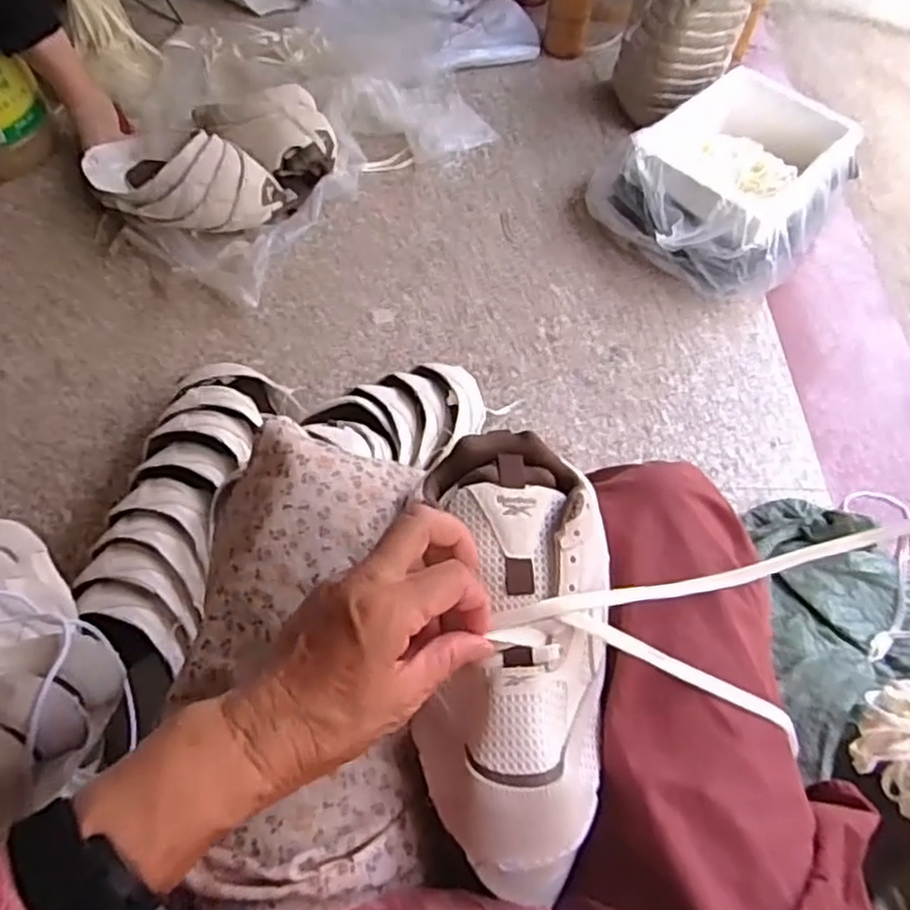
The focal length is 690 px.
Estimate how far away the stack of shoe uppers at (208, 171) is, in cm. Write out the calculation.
Edge pixels: (100, 202), (328, 120)
True span ≈ 40.4 cm
Span in pixels = sqrt((328 - 100)^2 + (202 - 120)^2) = 242 px
Distance = focal length * true span / span in pixels = 690 * 40.4 / 242 = 115.2 cm
